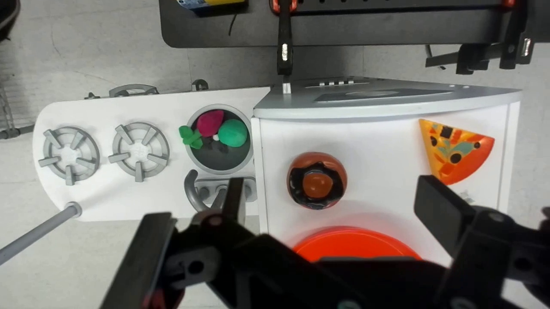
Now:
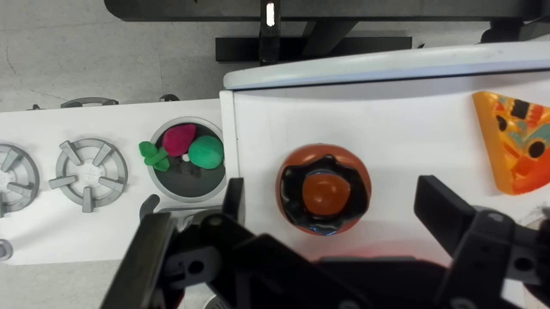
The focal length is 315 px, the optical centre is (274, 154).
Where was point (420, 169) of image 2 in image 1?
[382, 168]
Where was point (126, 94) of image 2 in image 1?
[158, 74]
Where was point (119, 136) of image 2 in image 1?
[161, 120]
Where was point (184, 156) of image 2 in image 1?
[214, 136]
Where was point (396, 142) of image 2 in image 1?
[366, 150]
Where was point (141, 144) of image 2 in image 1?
[180, 128]
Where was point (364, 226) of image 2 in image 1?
[343, 203]
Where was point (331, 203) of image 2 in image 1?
[321, 190]
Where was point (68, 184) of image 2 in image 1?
[123, 159]
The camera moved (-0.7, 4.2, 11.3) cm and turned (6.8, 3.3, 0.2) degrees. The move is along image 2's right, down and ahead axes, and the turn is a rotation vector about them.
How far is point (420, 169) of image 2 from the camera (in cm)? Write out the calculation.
Same point in image 1: (382, 168)
Lens distortion: small
Corrected for the turn = (382, 168) rotated by (-6.8, -3.3, -0.2) degrees = (363, 205)
Parallax in x = 363 - 420 = -57 px
Pixels from centre = 363 - 274 = 89 px
Depth = (focal length * move right - pixels from centre * move ahead) / parallax = (315 * (-0.7) - 89 * 11.3) / (-57) = (-220.5 - 1005.7) / (-57) = -1226.2 / (-57) = 21.5 cm
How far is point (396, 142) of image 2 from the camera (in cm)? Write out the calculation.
Same point in image 1: (366, 150)
Lens distortion: small
Corrected for the turn = (366, 150) rotated by (-6.8, -3.3, -0.2) degrees = (347, 187)
Parallax in x = 347 - 396 = -49 px
Pixels from centre = 347 - 274 = 73 px
Depth = (focal length * move right - pixels from centre * move ahead) / parallax = (315 * (-0.7) - 73 * 11.3) / (-49) = (-220.5 - 824.9) / (-49) = -1045.4 / (-49) = 21.3 cm
